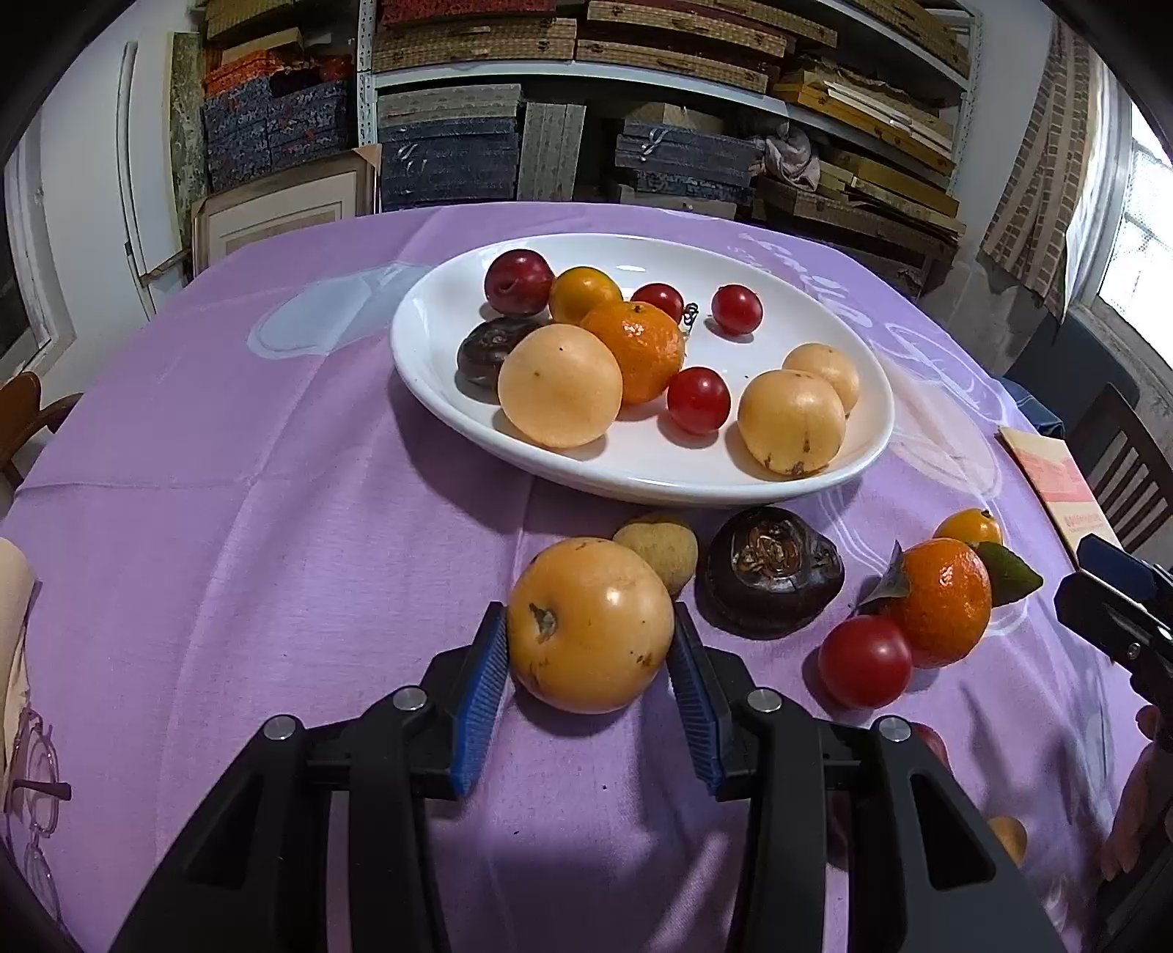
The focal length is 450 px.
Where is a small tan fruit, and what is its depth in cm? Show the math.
Location: (660, 547)
Endpoints: (635, 520), (693, 575)
Span in the image = sqrt((693 - 635)^2 + (575 - 520)^2) = 80 px
Physical span: about 2.4 cm
Depth = focal length * physical span / span in the image = 450 * 2.4 / 80 = 13.5 cm
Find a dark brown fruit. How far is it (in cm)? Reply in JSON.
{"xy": [774, 572], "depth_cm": 12.9}
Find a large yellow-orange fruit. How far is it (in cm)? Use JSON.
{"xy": [591, 624], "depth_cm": 9.8}
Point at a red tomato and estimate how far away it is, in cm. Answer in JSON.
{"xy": [866, 660], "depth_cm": 10.7}
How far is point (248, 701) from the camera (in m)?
0.101
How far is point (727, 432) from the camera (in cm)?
19.1
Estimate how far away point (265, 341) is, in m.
0.243
